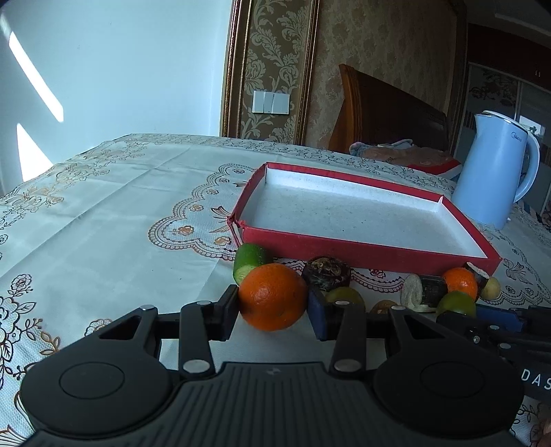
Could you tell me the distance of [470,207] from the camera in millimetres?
417

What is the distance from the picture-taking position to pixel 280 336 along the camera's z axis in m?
0.168

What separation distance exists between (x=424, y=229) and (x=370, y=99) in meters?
1.176

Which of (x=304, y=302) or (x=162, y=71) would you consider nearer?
(x=304, y=302)

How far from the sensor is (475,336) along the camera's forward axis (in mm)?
115

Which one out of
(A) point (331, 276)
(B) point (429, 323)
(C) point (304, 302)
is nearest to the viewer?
(B) point (429, 323)

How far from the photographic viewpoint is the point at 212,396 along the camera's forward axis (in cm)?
4.9

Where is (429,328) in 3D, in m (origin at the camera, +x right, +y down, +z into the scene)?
(0.054, 0.034, 0.072)

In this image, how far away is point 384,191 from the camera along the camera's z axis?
15.37 inches

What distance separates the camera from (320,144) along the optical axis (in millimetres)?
1289

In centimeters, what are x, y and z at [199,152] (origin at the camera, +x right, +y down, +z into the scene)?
(-15.7, -16.4, 52.4)

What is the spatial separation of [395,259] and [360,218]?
0.113 meters

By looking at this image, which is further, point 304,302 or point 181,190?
point 181,190

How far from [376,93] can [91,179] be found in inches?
56.66

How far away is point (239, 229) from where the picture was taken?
22.7 centimetres

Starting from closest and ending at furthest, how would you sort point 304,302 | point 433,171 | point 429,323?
point 429,323
point 304,302
point 433,171

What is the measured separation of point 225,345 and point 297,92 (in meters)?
1.089

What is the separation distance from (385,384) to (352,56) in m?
1.505

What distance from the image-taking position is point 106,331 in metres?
0.072

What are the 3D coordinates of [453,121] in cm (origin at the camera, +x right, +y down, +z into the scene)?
(212.0, -126.6, 228.6)

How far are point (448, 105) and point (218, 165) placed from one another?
111.20 inches

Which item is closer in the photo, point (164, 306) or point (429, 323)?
point (429, 323)

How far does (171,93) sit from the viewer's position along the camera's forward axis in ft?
2.504
